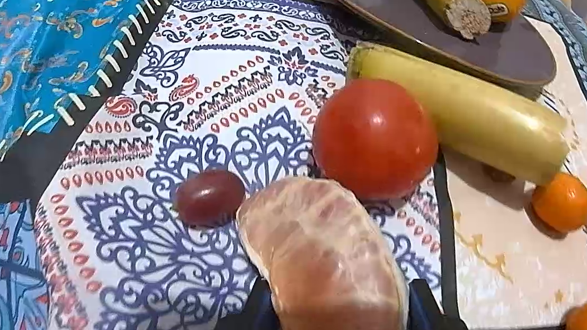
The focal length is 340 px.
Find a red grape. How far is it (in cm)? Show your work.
Position in the image: (209, 195)
Edges: (198, 172), (223, 225)
Apparent size = √((223 - 198)² + (225 - 172)²) = 59 px
True size ≈ 2.2 cm
Distance = focal length · true size / apparent size = 340 · 2.2 / 59 = 12.7 cm
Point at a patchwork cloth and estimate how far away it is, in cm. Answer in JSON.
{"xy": [64, 64], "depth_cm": 13.2}
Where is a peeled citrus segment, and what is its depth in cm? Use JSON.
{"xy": [331, 287], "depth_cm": 9.8}
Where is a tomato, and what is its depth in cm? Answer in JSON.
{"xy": [376, 138], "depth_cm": 11.5}
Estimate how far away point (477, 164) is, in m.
0.165
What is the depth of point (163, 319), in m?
0.099
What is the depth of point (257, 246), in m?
0.115
